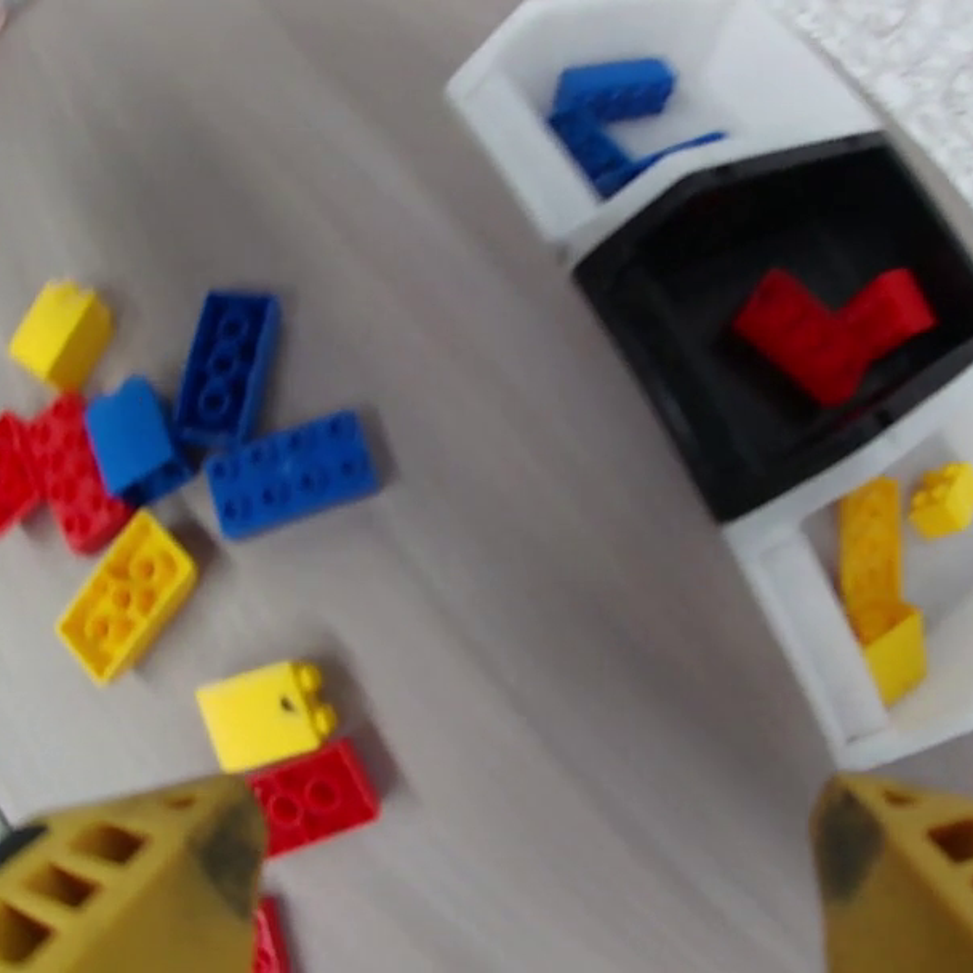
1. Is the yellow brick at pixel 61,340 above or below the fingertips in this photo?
In the photo, the yellow brick at pixel 61,340 is above the fingertips.
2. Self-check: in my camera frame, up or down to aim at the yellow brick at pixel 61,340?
Up.
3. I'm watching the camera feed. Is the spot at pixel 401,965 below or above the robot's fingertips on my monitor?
In the image, the spot at pixel 401,965 is below the robot's fingertips.
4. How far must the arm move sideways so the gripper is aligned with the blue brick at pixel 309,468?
Should be 8.9 cm left.
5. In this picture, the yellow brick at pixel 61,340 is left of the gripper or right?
I'd say left.
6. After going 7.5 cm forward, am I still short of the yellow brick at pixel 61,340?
yep
